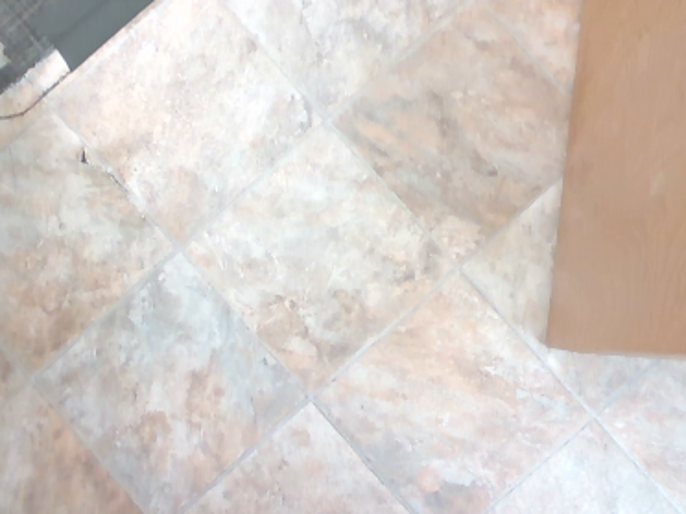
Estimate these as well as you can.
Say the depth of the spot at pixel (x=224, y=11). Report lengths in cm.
131 cm
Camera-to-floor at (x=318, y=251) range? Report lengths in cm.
129 cm
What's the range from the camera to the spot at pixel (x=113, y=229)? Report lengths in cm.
129 cm
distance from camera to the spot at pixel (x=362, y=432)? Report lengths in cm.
128 cm
